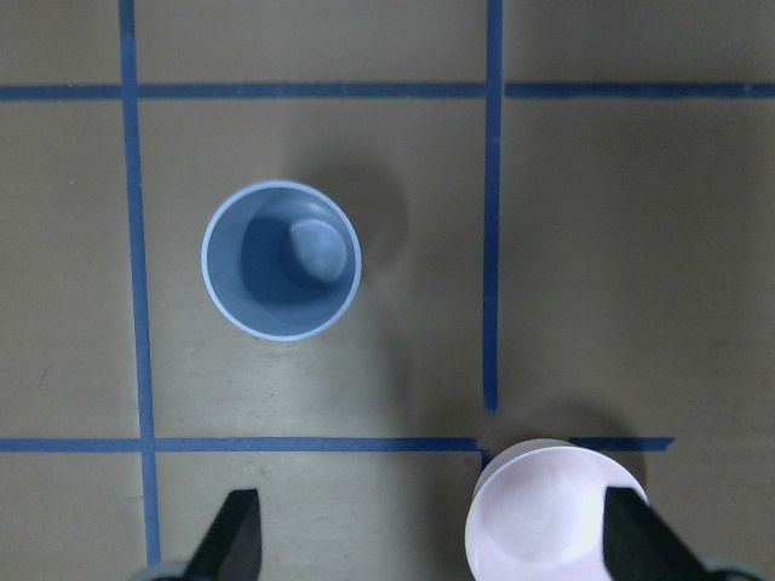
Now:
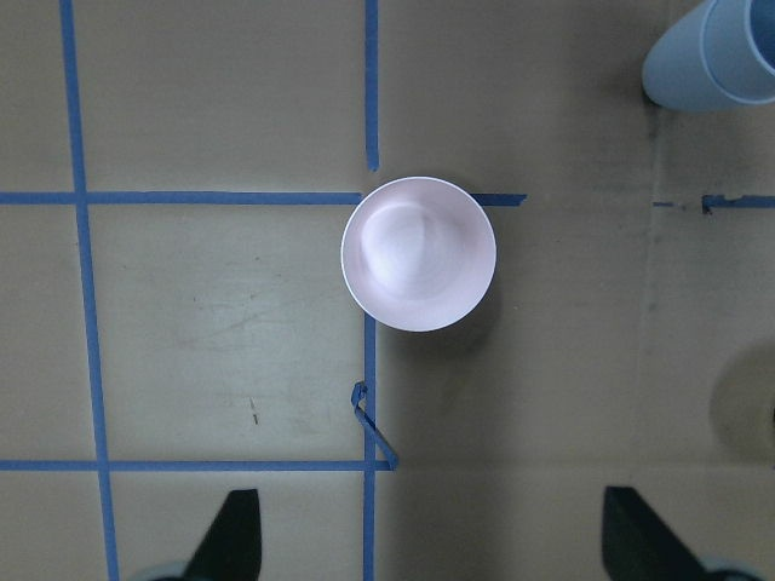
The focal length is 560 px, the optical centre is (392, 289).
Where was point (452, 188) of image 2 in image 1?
[600, 456]
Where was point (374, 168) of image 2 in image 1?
[493, 410]
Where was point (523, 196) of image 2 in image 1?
[670, 439]
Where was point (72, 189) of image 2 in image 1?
[138, 435]
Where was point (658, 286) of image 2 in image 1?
out of view
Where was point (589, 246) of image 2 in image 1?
[749, 496]
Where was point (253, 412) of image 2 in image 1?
out of view
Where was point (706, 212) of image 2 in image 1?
out of view
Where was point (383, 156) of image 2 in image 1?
[503, 396]
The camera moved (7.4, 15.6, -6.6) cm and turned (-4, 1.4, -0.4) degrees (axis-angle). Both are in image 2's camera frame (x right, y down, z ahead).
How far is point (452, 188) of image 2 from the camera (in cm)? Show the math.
In image 1: (600, 456)
Lens distortion: small
Without the rotation = (600, 456) rotated by (4, -1.4, 0.4) degrees = (580, 414)
Disparity in y = 414 - 188 = 226 px
Pixels from centre = 414 - 289 = 125 px
Depth = (focal length * move down - pixels from centre * move ahead) / disparity = (560 * 15.6 - 125 * (-6.6)) / 226 = (8736 - (-825)) / 226 = 9561 / 226 = 42.3 cm
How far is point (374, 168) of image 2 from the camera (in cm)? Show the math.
In image 1: (493, 410)
Lens distortion: small
Without the rotation = (493, 410) rotated by (4, -1.4, 0.4) degrees = (477, 370)
Disparity in y = 370 - 168 = 202 px
Pixels from centre = 370 - 289 = 81 px
Depth = (focal length * move down - pixels from centre * move ahead) / disparity = (560 * 15.6 - 81 * (-6.6)) / 202 = (8736 - (-534.6)) / 202 = 9270.6 / 202 = 45.9 cm
